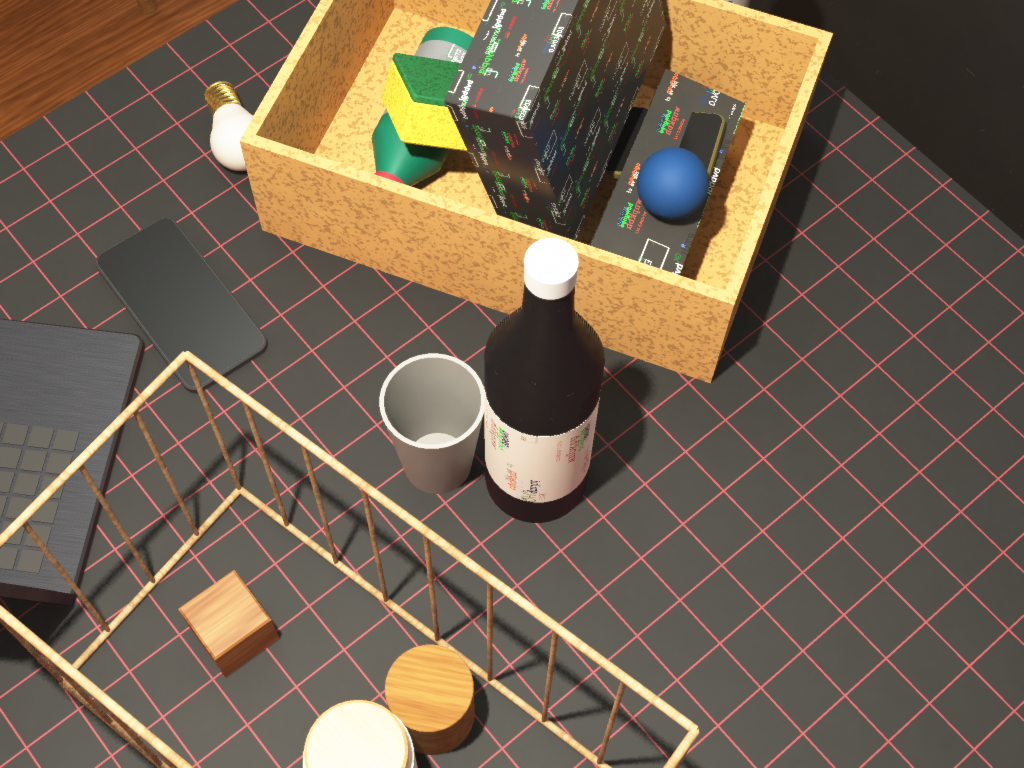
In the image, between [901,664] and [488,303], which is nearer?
[901,664]

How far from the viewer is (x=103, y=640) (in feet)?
3.299

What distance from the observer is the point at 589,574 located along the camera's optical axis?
1.037m

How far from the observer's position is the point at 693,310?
1027mm

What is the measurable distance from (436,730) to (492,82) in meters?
0.418

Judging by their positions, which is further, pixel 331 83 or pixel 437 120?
pixel 331 83

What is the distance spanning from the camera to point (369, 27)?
4.013ft

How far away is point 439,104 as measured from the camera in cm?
108.0

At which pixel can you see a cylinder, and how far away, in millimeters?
(432, 697), 928 millimeters

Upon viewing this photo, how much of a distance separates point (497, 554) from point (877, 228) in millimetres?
418

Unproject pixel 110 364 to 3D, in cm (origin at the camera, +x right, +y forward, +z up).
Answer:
(-30.5, 109.5, 1.5)

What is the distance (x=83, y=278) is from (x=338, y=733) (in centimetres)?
46.1

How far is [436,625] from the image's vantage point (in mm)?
975

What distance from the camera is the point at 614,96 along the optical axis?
1.063m

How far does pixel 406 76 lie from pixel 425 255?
0.136m

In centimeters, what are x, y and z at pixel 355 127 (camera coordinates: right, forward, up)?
(-13.1, 121.0, 21.5)

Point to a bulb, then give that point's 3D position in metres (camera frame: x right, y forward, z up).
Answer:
(227, 124), at (-0.228, 1.155, 0.208)

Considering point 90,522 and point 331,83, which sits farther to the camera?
point 331,83

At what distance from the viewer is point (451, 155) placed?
1.198 metres
